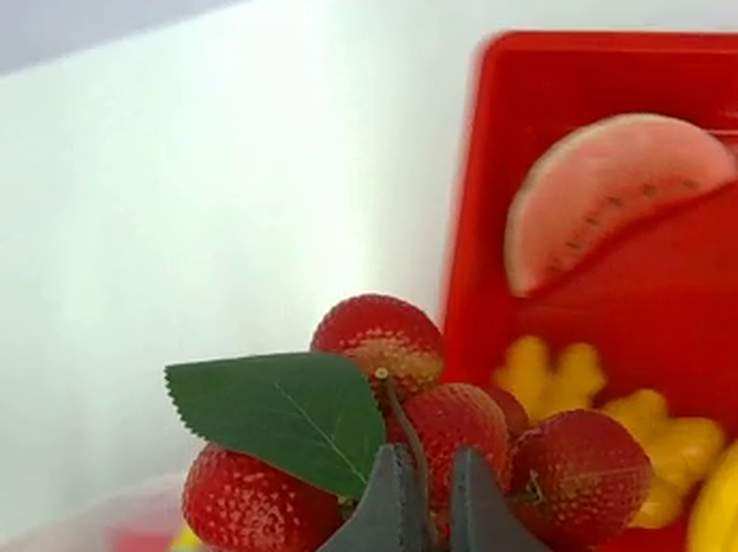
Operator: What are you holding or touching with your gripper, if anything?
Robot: The gripper is holding a bunch of red, bumpy lychee-like fruits by the stem, with a green leaf attached.
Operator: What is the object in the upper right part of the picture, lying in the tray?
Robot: It is a slice of watermelon with pinkish flesh and dark seeds.
Operator: How far from pixel (602, 486) is the watermelon slice @ (610, 189)? Answer in mm. Just the number.
Robot: 329
Operator: Distance of pixel (589, 364) from camera < 600 millimetres? True or false?
Robot: true
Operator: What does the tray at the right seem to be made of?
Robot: Red plastic
